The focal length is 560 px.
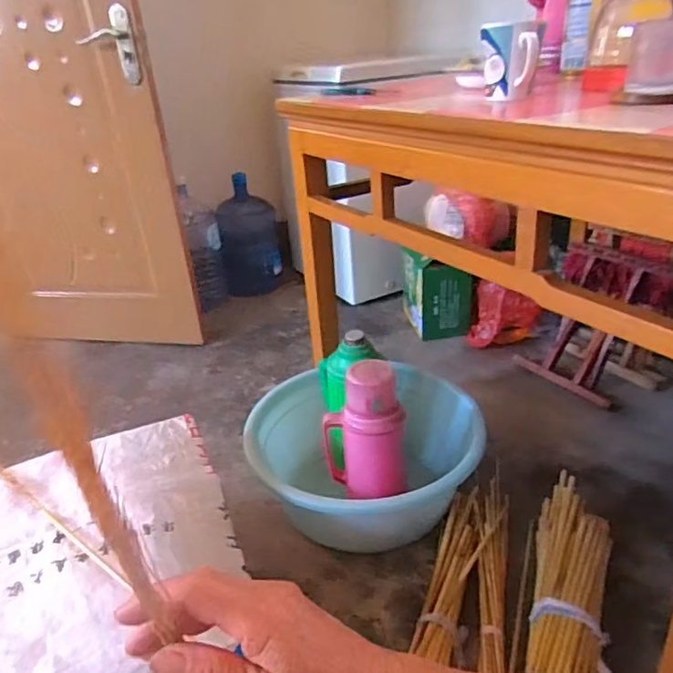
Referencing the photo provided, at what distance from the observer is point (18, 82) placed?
151.7 cm

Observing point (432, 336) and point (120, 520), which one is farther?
point (432, 336)

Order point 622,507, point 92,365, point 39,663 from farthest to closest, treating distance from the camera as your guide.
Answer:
point 92,365, point 622,507, point 39,663

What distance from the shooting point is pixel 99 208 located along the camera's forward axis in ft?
5.412

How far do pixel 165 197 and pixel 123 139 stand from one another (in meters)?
0.183

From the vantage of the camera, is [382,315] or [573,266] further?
[382,315]

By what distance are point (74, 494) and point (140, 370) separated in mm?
778

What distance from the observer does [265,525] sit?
3.635ft

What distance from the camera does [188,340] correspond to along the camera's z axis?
1784mm

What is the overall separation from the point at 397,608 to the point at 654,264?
954mm

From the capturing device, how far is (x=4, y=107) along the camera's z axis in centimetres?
155.9

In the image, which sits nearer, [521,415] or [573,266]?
[521,415]

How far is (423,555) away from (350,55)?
1.626 m

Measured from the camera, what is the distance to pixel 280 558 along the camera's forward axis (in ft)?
3.263

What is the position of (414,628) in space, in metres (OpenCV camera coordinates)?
(0.127, 0.477, 0.920)

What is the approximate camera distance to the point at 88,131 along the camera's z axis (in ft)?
5.084

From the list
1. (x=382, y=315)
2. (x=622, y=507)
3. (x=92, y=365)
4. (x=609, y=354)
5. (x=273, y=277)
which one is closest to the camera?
(x=622, y=507)

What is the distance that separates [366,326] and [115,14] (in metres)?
1.057

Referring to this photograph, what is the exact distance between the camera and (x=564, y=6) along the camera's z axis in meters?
1.051

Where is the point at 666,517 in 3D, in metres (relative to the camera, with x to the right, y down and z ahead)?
(0.557, 0.306, 0.953)

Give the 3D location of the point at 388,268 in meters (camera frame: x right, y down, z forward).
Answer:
(0.177, -0.229, 1.903)

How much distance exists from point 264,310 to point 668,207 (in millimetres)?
1566

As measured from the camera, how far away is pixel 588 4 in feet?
3.246
